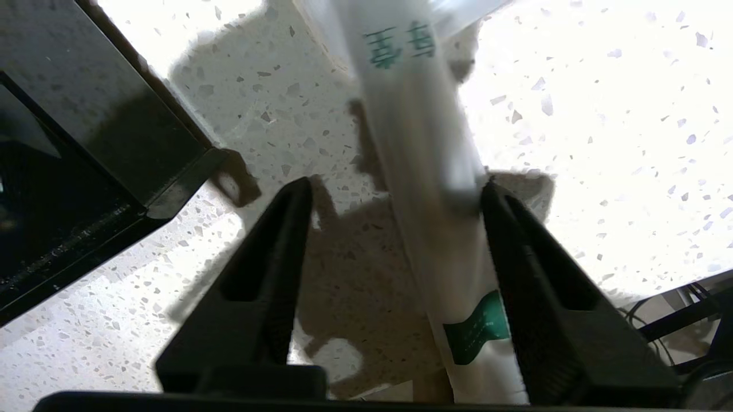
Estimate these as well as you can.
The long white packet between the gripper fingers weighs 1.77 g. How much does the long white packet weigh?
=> 1.77 g
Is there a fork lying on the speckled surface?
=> No, there isn't one.
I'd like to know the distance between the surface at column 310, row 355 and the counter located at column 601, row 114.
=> Roughly 15.6 cm in a straight line.
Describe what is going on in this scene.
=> A black two-fingered gripper is positioned around a long, slim white packet with green printing, above a pale speckled surface. A dark object with a straight-edged corner is at the left, and some dark cables show at the lower right. Strong light casts shadows across the surface.
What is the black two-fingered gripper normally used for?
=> Grasping and holding objects.
